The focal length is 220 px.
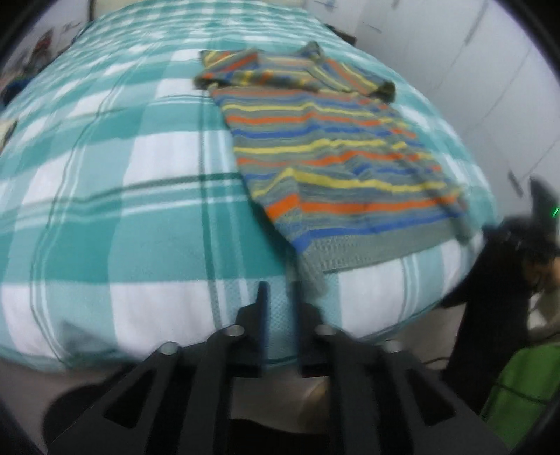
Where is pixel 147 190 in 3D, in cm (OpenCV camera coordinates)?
(-11.7, -3.8, 16.9)

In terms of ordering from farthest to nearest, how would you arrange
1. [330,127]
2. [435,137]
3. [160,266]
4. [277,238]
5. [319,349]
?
1. [435,137]
2. [330,127]
3. [277,238]
4. [160,266]
5. [319,349]

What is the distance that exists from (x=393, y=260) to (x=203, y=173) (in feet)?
0.655

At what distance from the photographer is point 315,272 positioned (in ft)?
0.512

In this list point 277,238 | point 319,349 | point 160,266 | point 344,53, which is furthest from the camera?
point 344,53

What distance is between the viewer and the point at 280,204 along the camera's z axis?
0.546ft

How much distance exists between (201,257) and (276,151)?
0.131 m

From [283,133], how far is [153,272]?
0.198 meters

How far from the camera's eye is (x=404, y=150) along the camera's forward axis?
10.89 inches

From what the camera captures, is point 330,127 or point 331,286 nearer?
point 331,286

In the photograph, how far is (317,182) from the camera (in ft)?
0.646

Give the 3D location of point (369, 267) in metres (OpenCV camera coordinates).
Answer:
(0.083, 0.031, 0.177)

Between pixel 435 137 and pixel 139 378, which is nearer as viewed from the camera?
pixel 139 378

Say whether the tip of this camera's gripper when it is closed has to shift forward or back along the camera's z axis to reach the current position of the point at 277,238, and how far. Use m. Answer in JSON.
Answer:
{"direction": "forward", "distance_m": 0.041}

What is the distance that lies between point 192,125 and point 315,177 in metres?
0.157

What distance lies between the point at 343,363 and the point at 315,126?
0.253 meters

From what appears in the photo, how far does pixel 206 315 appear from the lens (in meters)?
0.135

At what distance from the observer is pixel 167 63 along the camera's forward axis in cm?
29.6

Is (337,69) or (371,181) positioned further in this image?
(337,69)

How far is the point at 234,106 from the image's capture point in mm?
238

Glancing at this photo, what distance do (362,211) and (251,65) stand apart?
0.321m

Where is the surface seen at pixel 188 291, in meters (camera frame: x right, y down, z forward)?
(-0.062, 0.042, 0.139)

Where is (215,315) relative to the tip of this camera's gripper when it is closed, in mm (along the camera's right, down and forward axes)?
(-42, 23, 6)

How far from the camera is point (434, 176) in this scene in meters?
0.267

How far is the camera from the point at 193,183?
18.1 centimetres

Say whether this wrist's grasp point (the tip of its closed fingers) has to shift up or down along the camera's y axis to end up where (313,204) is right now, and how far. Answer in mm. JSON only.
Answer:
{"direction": "up", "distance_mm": 59}

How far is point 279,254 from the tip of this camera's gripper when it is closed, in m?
0.039
